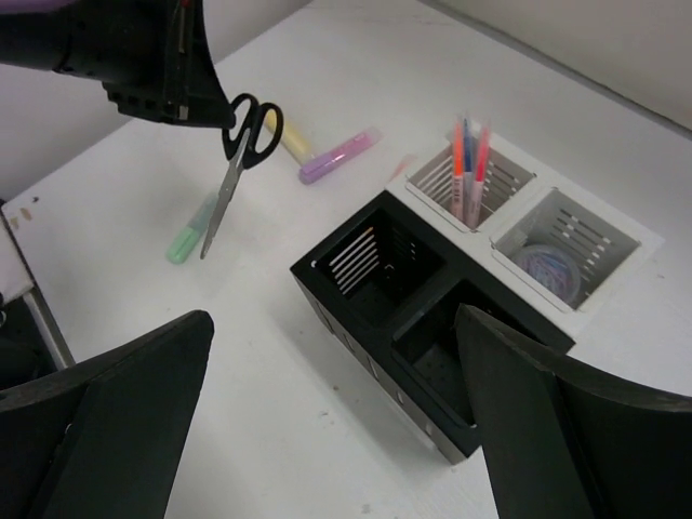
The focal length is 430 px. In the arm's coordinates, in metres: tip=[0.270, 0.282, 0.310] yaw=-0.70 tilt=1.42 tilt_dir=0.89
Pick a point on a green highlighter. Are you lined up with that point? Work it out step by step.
Green highlighter: at (188, 237)
Spot straight below the gripper: (388, 442)
Offset right in the image ≈ -0.227 m
Offset up in the image ≈ 0.234 m
Image right, in the arm's axes = (cos(yaw), sin(yaw)) = (cos(-0.70), sin(-0.70)) = (0.765, -0.644)
Image up, in the arm's axes = (-sin(yaw), cos(yaw)) = (0.644, 0.765)
Move = offset right × image right + offset up × image up = -0.227 × (0.765, -0.644) + 0.234 × (0.644, 0.765) = (-0.023, 0.325) m
Goal = tip + move = (0.270, 0.282) + (-0.023, 0.325) = (0.247, 0.607) m
Distance to move = √((-0.023)² + 0.325²) = 0.326 m
Lined up (within 0.02 m)? 0.326 ≥ 0.02, so no
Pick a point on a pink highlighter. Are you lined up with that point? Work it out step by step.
Pink highlighter: at (322, 164)
Spot straight below the gripper: (388, 442)
Offset right in the image ≈ -0.061 m
Offset up in the image ≈ 0.320 m
Image right, in the arm's axes = (cos(yaw), sin(yaw)) = (cos(-0.70), sin(-0.70)) = (0.765, -0.644)
Image up, in the arm's axes = (-sin(yaw), cos(yaw)) = (0.644, 0.765)
Move = offset right × image right + offset up × image up = -0.061 × (0.765, -0.644) + 0.320 × (0.644, 0.765) = (0.159, 0.284) m
Goal = tip + move = (0.270, 0.282) + (0.159, 0.284) = (0.429, 0.566) m
Distance to move = √(0.159² + 0.284²) = 0.325 m
Lined up (within 0.02 m)? 0.325 ≥ 0.02, so no
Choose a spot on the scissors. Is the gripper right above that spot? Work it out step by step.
Scissors: at (241, 151)
Spot straight below the gripper: (388, 442)
Offset right in the image ≈ -0.107 m
Offset up in the image ≈ 0.220 m
Image right, in the arm's axes = (cos(yaw), sin(yaw)) = (cos(-0.70), sin(-0.70)) = (0.765, -0.644)
Image up, in the arm's axes = (-sin(yaw), cos(yaw)) = (0.644, 0.765)
Move = offset right × image right + offset up × image up = -0.107 × (0.765, -0.644) + 0.220 × (0.644, 0.765) = (0.060, 0.237) m
Goal = tip + move = (0.270, 0.282) + (0.060, 0.237) = (0.330, 0.519) m
Distance to move = √(0.060² + 0.237²) = 0.244 m
Lined up (within 0.02 m)? 0.244 ≥ 0.02, so no
